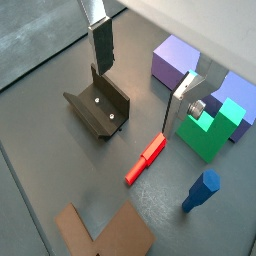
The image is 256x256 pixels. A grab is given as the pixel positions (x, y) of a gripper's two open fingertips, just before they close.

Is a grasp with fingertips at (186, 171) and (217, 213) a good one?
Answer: Yes

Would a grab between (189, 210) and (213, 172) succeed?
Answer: Yes

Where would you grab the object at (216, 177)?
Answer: [[190, 173], [214, 208]]

